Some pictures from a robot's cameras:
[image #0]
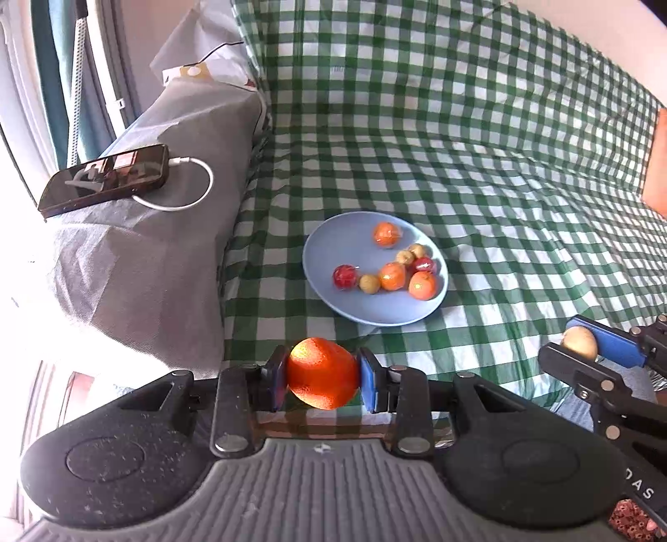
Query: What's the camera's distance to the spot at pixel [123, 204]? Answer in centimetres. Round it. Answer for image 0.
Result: 25
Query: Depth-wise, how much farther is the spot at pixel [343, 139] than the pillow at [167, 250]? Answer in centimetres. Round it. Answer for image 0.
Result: 38
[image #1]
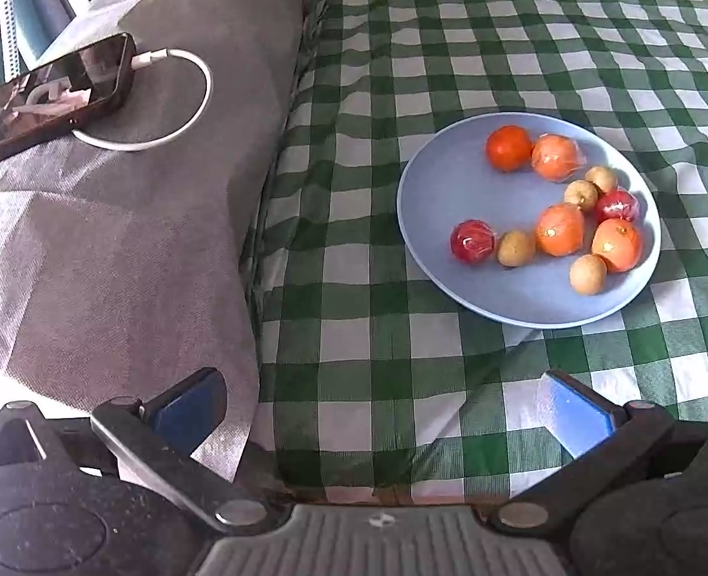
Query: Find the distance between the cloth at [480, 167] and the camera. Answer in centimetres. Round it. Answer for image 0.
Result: 61
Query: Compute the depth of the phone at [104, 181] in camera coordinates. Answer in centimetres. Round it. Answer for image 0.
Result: 25
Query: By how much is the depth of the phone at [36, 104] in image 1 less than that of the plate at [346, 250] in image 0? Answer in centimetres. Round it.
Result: 20
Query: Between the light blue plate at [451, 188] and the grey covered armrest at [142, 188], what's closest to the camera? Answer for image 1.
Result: grey covered armrest
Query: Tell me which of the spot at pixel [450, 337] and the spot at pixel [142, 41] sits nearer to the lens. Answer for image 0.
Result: spot at pixel [450, 337]
